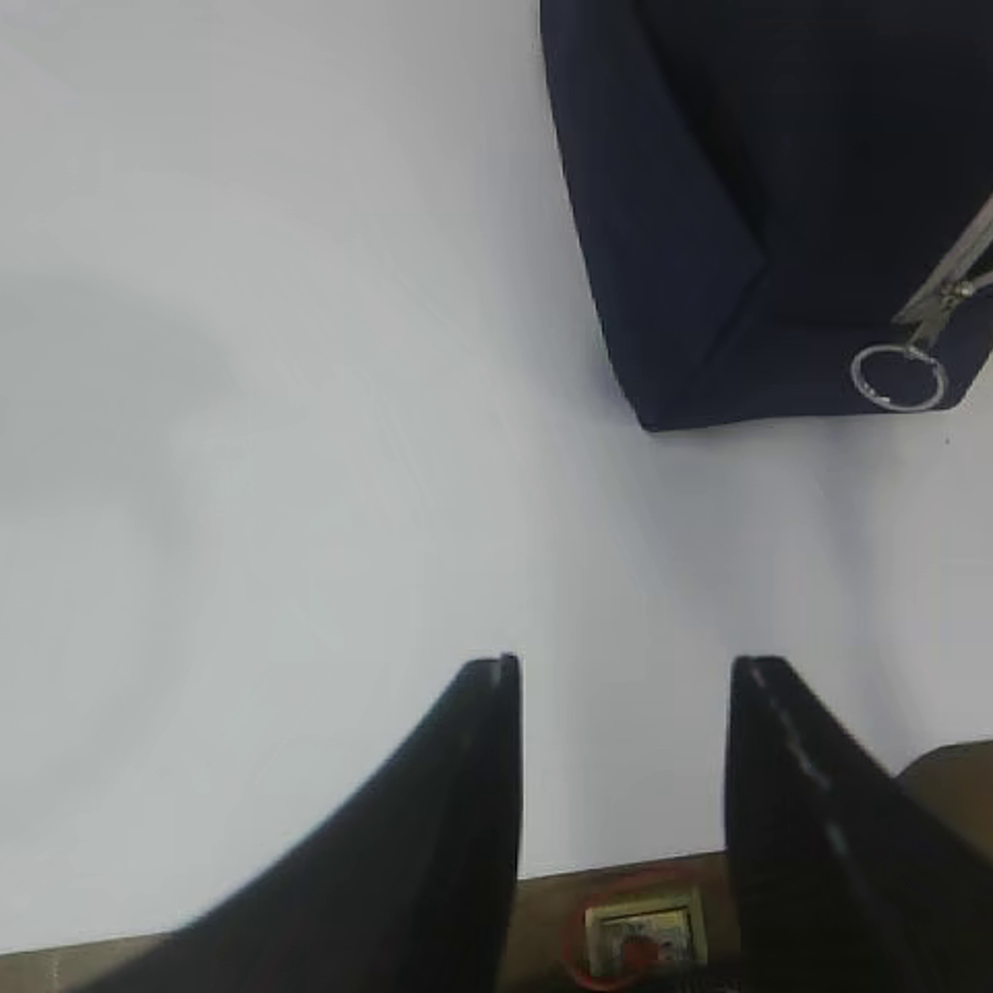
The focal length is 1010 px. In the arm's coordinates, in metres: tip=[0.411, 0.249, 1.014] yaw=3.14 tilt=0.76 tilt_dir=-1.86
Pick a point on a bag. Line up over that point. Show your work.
Bag: at (816, 187)
Going straight down, the gripper lands at: (430, 803)
Offset right in the picture ≈ 0.076 m
Offset up in the picture ≈ 0.151 m
Picture right, in the arm's axes = (cos(yaw), sin(yaw)) = (cos(3.14), sin(3.14)) = (-1.000, 0.002)
Picture up, in the arm's axes = (-sin(yaw), cos(yaw)) = (-0.002, -1.000)
Move = offset right × picture right + offset up × picture up = 0.076 × (-1.000, 0.002) + 0.151 × (-0.002, -1.000) = (-0.076, -0.151) m
New position = tip + move = (0.411, 0.249) + (-0.076, -0.151) = (0.335, 0.098) m
Distance to move = √((-0.076)² + (-0.151)²) = 0.169 m
Lined up to begin with (within 0.02 m)? 0.169 ≥ 0.02, so no
